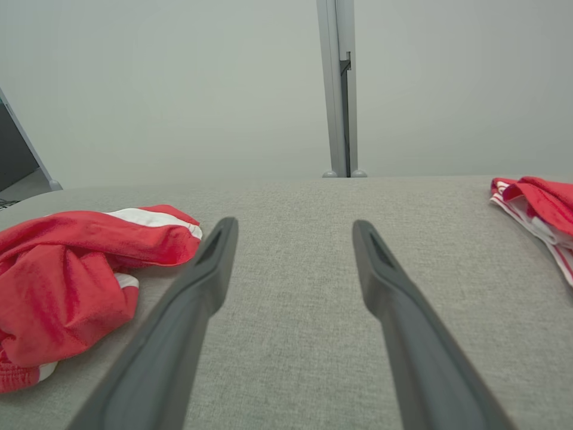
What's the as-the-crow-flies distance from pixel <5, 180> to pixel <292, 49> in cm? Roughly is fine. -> Approximately 222 centimeters.
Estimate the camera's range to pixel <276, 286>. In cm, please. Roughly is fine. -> Approximately 24 centimeters.
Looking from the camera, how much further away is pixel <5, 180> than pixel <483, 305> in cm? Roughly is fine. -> Approximately 168 centimeters.
